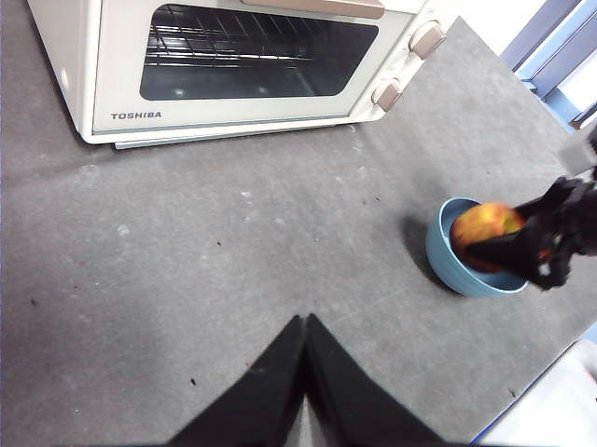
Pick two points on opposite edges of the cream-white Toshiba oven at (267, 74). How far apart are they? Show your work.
True size ≈ 37.3 cm
Endpoints: (55, 74), (413, 74)
Size in pixels = 413 - 55 = 358 px
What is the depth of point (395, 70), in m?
0.486
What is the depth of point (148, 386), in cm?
29.8
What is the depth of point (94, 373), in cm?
28.9
